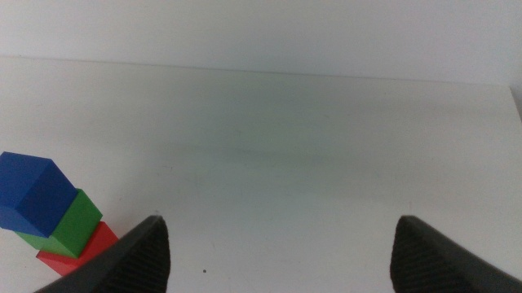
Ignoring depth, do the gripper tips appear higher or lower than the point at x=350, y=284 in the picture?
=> In the picture, the gripper tips appear higher than the point at x=350, y=284.
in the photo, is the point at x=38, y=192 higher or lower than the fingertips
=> In the photo, the point at x=38, y=192 appears higher than the fingertips.
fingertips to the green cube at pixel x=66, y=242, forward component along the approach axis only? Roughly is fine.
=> The green cube at pixel x=66, y=242: 18 cm.
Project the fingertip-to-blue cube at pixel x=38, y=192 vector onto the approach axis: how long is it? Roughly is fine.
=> I'd say 17 cm.
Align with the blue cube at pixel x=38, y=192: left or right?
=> Easy: left.
